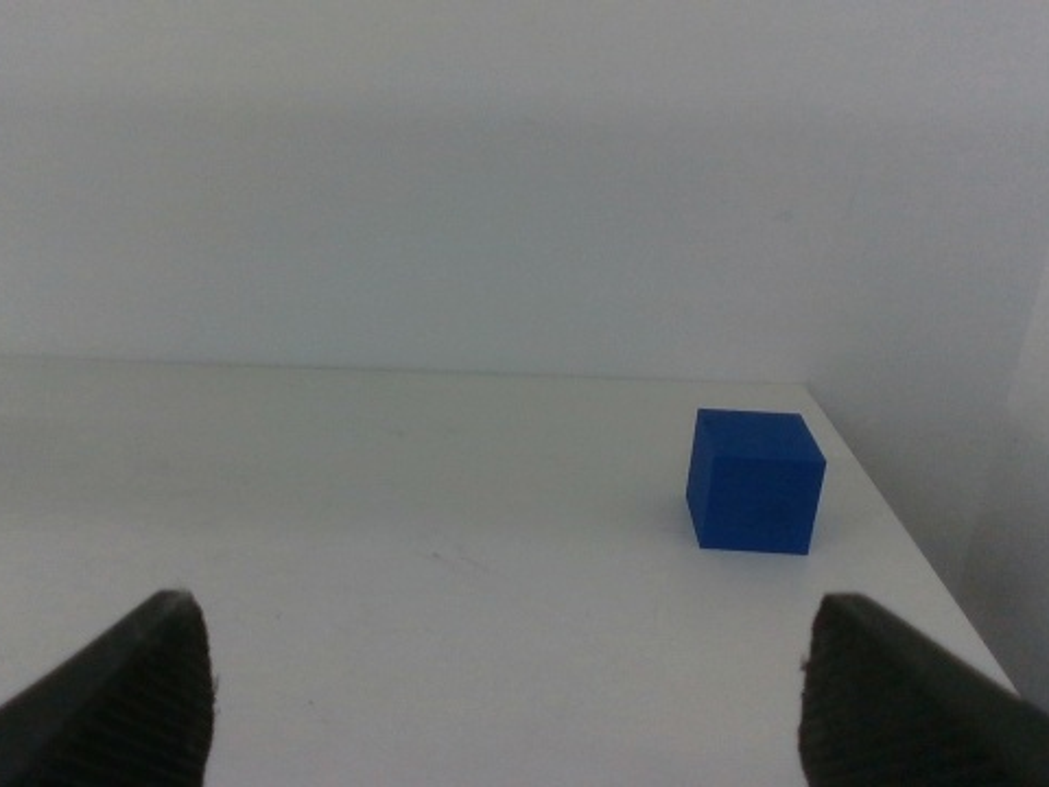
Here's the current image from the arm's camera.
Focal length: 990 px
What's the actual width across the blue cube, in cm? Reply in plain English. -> The blue cube measures 6.2 cm across.
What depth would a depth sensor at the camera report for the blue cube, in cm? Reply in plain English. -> The blue cube lies at roughly 46.2 cm from the camera.
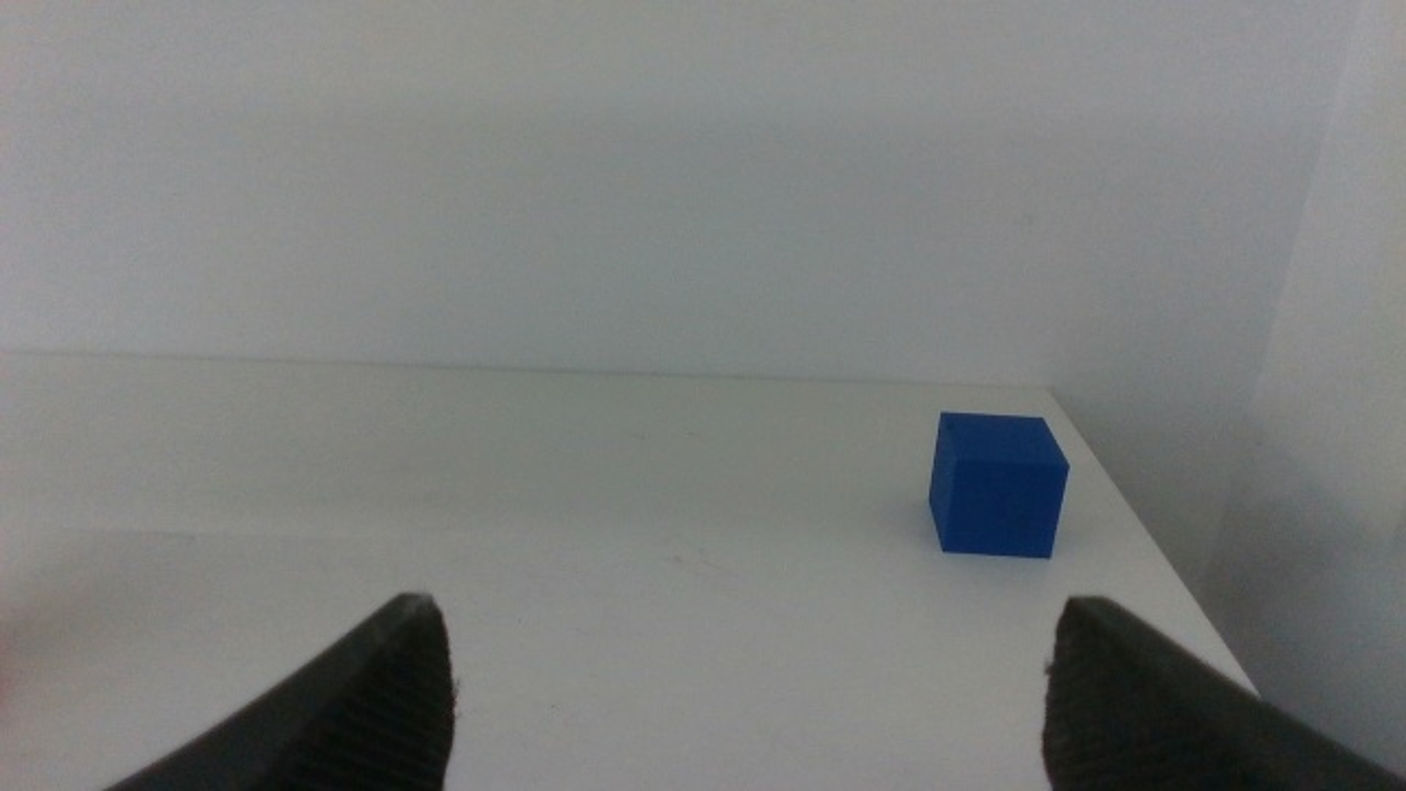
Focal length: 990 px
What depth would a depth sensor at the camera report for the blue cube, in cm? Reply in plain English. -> The blue cube lies at roughly 46.3 cm from the camera.
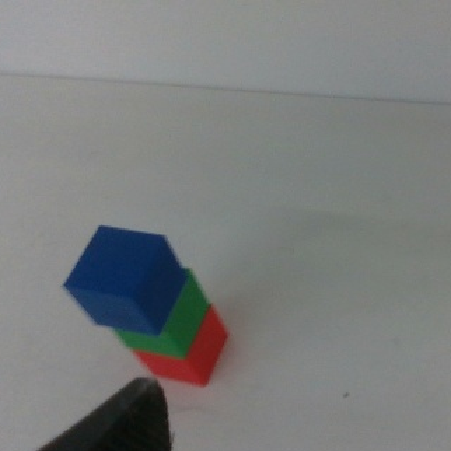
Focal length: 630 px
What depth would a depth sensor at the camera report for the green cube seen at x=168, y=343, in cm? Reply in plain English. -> The green cube seen at x=168, y=343 lies at roughly 45.3 cm from the camera.
